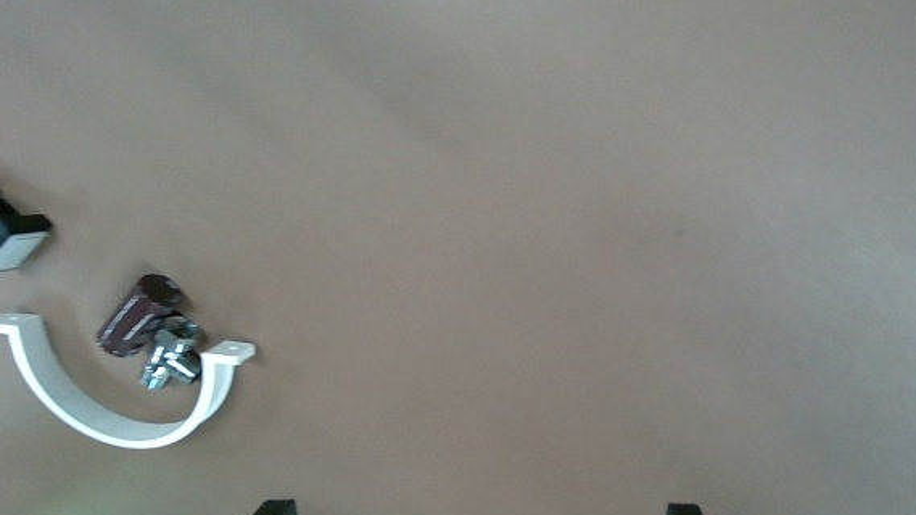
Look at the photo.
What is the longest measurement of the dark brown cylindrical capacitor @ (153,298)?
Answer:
0.067m
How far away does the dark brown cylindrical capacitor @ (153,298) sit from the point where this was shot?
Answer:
0.422m
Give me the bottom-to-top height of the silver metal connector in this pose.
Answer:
0.019m
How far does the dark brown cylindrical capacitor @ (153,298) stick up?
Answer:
0.027m
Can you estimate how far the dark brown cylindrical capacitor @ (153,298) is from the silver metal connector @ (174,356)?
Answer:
0.046m
